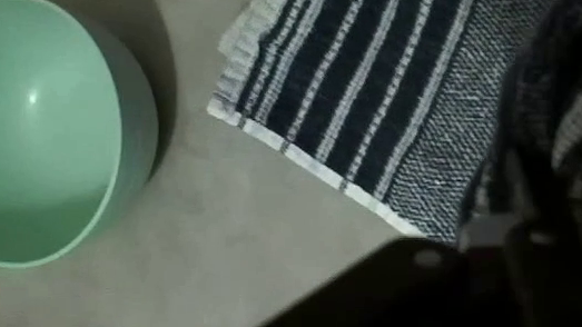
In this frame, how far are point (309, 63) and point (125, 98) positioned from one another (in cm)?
9.9

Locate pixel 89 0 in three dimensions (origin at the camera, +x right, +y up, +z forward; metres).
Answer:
(-0.127, 0.106, 0.550)

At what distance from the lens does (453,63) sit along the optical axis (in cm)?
41.7

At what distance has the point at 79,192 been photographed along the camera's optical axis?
1.775ft

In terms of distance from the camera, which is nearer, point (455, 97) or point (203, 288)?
point (455, 97)

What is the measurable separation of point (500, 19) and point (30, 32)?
0.285 m

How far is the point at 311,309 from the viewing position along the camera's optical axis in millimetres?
110

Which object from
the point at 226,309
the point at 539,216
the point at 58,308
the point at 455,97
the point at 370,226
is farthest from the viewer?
the point at 58,308

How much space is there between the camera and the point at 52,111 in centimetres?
55.0

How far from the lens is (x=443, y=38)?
0.419 m

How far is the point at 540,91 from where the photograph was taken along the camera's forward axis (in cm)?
15.0

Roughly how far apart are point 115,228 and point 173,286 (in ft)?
0.181

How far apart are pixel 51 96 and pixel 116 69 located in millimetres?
107

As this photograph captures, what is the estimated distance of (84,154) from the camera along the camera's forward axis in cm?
54.4

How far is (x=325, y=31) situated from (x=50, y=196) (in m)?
0.213

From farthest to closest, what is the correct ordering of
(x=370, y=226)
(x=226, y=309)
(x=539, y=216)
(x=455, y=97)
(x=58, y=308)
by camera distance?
1. (x=58, y=308)
2. (x=226, y=309)
3. (x=370, y=226)
4. (x=455, y=97)
5. (x=539, y=216)

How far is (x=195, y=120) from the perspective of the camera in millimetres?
517

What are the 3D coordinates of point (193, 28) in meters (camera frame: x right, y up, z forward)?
(-0.058, 0.083, 0.513)

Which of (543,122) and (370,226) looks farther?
(370,226)

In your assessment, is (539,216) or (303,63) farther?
(303,63)

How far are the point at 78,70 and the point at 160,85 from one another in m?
0.052

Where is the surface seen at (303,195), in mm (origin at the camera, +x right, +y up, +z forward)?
(8, -18, 484)

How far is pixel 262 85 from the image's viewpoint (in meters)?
0.455
